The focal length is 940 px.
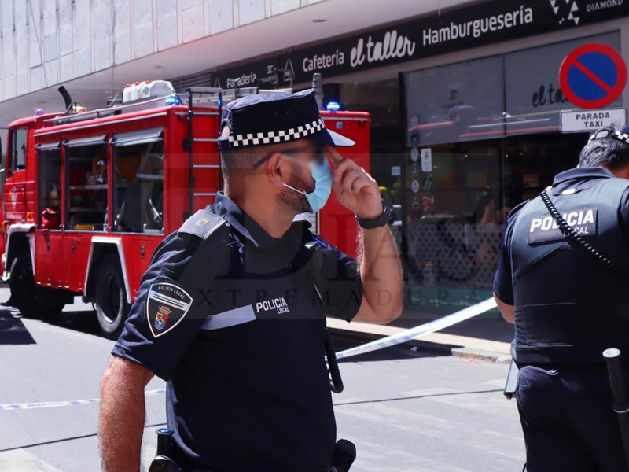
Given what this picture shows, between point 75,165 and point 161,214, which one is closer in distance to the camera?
point 161,214

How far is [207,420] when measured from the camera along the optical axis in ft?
7.71

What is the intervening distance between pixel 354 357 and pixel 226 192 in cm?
848

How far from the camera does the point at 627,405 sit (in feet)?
10.0

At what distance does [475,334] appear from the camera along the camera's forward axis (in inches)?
484

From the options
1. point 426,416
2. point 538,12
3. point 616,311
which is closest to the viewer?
point 616,311

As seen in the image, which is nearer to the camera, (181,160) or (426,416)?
(426,416)

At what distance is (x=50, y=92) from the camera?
78.2 ft

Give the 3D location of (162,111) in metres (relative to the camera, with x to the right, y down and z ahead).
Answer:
(-1.70, -1.39, 10.43)

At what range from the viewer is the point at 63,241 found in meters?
12.9

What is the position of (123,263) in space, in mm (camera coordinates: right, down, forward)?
(-2304, 326, 11272)

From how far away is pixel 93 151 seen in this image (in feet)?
40.1

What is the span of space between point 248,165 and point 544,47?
1100cm

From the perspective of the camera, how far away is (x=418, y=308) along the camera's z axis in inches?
600

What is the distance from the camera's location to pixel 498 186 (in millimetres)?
13937

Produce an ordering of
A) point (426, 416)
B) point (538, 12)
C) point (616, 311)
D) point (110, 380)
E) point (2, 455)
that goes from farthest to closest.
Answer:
point (538, 12)
point (426, 416)
point (2, 455)
point (616, 311)
point (110, 380)

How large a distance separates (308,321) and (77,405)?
5.89 meters

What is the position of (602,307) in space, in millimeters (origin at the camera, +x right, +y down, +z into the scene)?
(998, 249, 3232)

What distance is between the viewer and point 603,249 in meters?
3.22

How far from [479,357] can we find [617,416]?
7718 millimetres

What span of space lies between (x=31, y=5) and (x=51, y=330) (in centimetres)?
1343

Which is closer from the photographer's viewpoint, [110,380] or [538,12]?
[110,380]

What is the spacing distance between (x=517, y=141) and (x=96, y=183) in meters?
5.91
